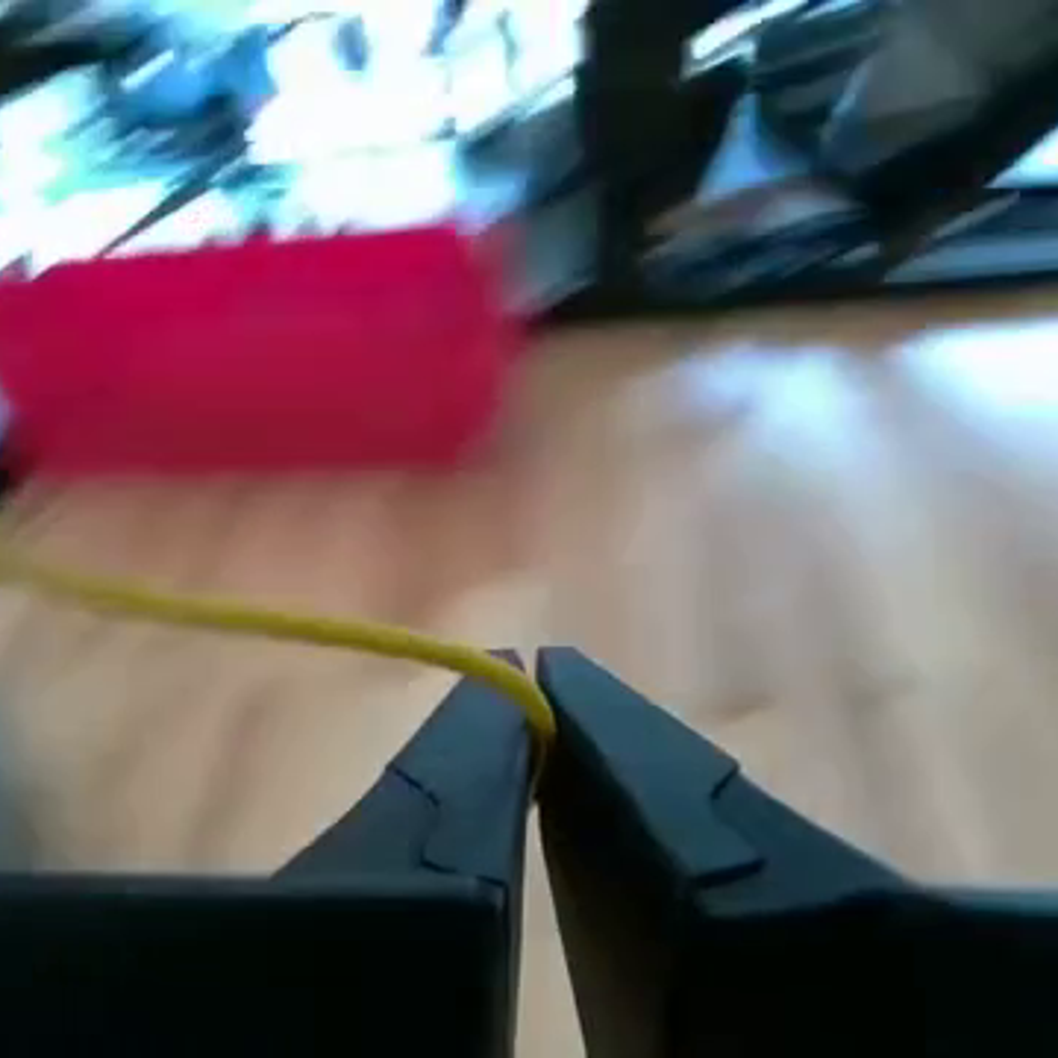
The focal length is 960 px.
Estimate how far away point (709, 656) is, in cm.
37.5
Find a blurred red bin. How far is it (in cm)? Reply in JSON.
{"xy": [248, 354], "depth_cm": 47.7}
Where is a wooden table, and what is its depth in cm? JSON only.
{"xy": [997, 559], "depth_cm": 38.6}
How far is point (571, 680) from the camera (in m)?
0.093
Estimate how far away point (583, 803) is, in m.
0.076
